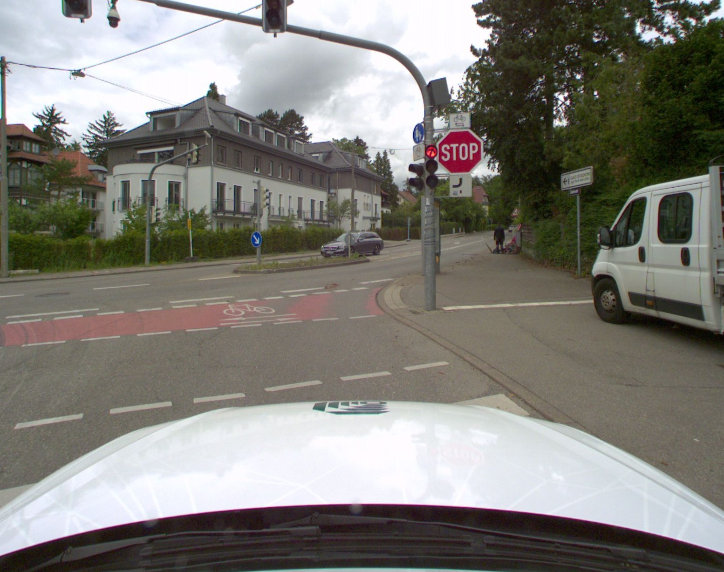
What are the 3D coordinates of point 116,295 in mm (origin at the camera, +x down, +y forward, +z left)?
(214, 11565, 6387)

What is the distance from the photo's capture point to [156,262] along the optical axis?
25.7m

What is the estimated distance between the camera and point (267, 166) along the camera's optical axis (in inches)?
1634

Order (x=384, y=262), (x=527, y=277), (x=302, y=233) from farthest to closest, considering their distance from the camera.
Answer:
(x=302, y=233), (x=384, y=262), (x=527, y=277)

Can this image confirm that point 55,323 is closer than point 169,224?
Yes

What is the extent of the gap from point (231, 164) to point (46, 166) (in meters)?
17.8

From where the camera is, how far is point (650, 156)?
404 inches

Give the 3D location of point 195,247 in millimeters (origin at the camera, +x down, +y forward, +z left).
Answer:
(-2380, 27623, 10390)

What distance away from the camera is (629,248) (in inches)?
274

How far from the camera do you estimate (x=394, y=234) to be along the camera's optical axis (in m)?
56.6

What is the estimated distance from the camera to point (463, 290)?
1149 cm

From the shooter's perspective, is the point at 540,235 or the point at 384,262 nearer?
the point at 540,235

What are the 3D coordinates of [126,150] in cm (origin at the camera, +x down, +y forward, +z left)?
(-1173, 3766, 2065)

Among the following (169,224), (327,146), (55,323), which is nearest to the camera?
(55,323)

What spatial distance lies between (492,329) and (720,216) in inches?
124

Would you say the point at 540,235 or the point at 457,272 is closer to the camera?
the point at 457,272

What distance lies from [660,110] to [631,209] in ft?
13.7

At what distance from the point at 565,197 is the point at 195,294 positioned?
1254cm

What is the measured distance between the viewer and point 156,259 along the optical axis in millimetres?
25816

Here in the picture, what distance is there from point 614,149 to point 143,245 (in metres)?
23.4

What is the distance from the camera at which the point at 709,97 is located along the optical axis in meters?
8.50

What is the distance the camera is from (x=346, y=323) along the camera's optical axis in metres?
7.95

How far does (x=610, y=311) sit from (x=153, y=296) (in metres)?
9.99
